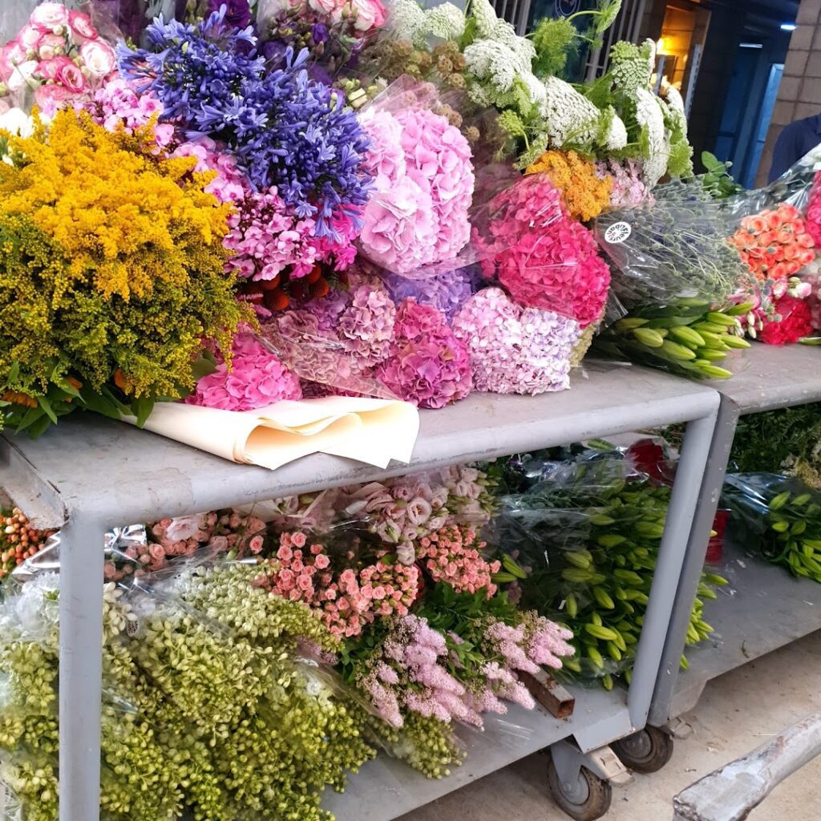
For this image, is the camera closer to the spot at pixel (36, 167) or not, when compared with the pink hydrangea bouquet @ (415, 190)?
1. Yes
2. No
1
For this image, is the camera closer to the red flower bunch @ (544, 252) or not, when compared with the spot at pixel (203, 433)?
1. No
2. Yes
1
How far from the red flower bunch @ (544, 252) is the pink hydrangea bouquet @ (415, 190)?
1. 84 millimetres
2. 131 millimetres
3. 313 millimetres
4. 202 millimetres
3
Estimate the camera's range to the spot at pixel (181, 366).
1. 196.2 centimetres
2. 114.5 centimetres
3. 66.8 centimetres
1
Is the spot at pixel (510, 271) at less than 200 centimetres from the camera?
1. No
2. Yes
1
